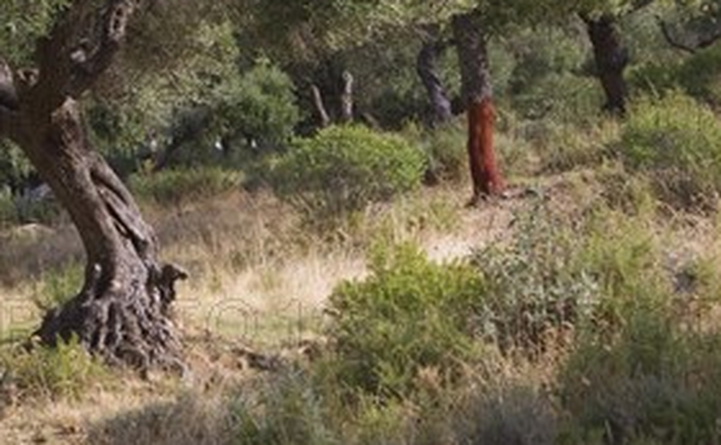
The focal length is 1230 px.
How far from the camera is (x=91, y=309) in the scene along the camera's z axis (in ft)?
28.4

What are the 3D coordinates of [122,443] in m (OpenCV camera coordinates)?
(-1.11, 1.04, 5.73)

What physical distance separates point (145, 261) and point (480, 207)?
281 inches

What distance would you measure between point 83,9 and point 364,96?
25.2 metres

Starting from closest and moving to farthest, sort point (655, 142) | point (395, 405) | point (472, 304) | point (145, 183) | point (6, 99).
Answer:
point (395, 405)
point (472, 304)
point (6, 99)
point (655, 142)
point (145, 183)

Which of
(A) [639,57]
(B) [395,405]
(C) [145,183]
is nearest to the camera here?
(B) [395,405]

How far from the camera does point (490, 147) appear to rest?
16.3 meters

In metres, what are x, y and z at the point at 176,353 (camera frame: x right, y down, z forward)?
(-1.31, 0.93, 8.69)

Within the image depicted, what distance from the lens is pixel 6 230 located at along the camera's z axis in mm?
20910

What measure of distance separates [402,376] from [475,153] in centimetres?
1001

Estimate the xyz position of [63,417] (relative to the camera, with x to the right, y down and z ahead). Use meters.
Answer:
(-1.80, 1.19, 7.37)

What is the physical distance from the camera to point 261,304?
35.6 ft

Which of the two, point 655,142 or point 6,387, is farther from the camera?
point 655,142

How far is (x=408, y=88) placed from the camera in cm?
3312

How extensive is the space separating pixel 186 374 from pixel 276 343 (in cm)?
109

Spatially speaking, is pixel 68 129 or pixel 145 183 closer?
pixel 68 129

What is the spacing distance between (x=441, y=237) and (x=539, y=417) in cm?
740

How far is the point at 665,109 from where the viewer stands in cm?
1494

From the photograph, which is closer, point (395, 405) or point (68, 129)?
point (395, 405)

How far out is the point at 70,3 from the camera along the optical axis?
300 inches

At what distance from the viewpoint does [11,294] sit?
1361 centimetres

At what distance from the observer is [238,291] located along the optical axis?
452 inches

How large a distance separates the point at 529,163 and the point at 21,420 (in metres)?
12.1
